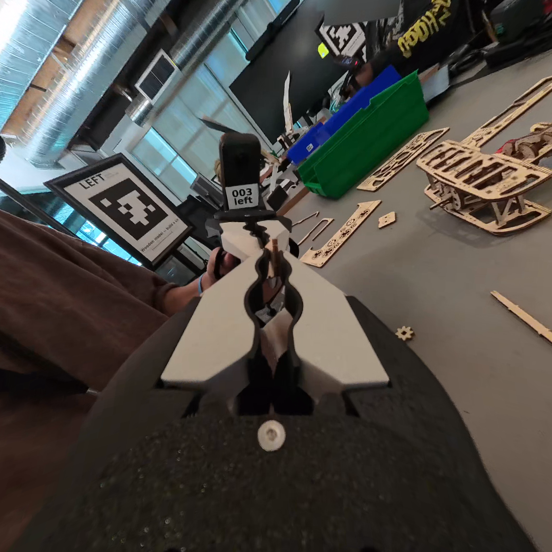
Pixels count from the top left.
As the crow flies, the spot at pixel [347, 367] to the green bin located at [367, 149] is 60.0 cm.
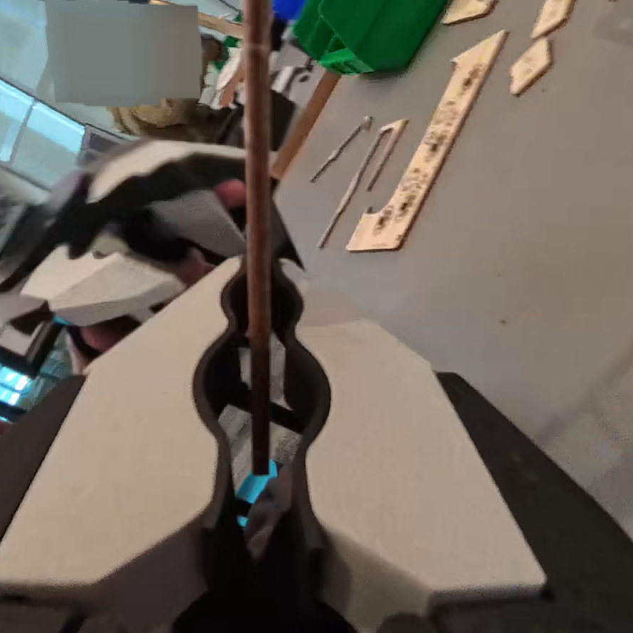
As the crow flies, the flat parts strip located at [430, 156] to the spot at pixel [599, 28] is 12.7 cm.
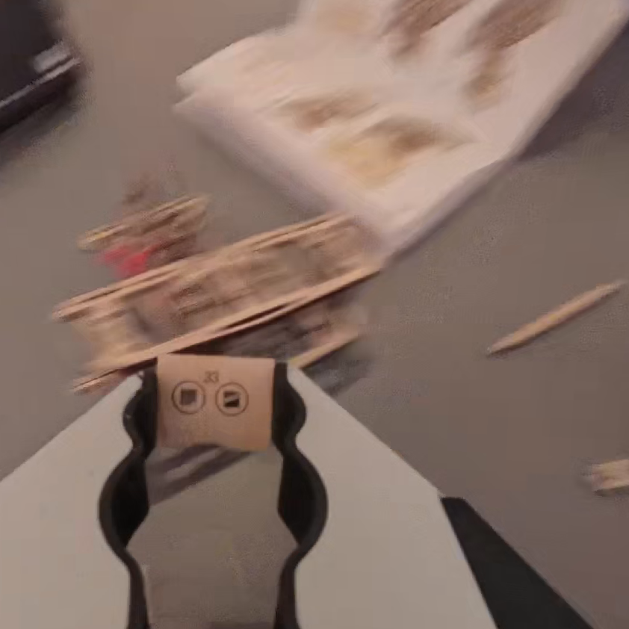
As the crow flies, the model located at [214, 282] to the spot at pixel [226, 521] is 9.7 cm.
